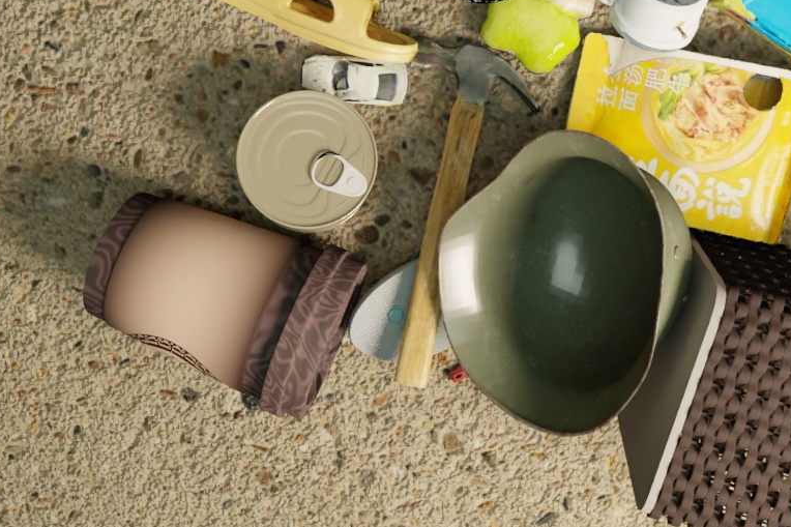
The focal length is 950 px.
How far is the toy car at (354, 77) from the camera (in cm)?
91.9
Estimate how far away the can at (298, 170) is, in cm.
89.9
